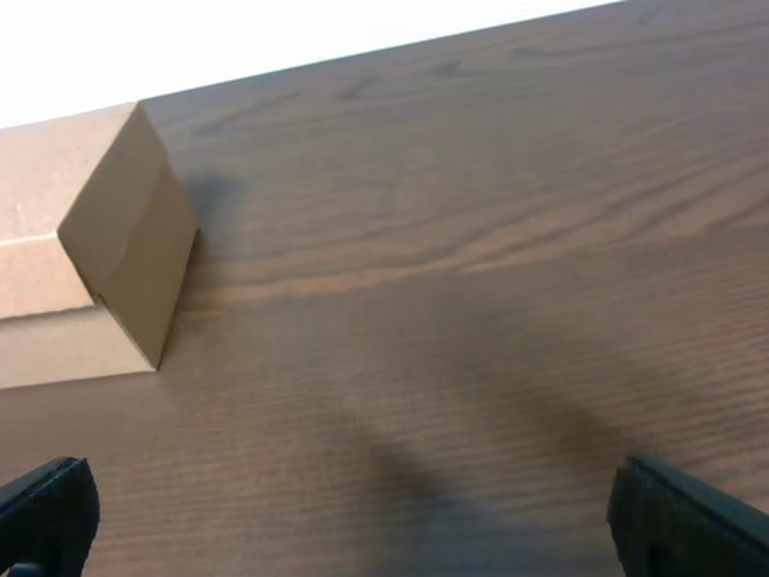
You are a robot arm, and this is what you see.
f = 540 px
lens-to-small brown cardboard container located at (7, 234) distance: 24.0 cm
the small brown cardboard container L-R distance from jaws: left: 15.3 cm
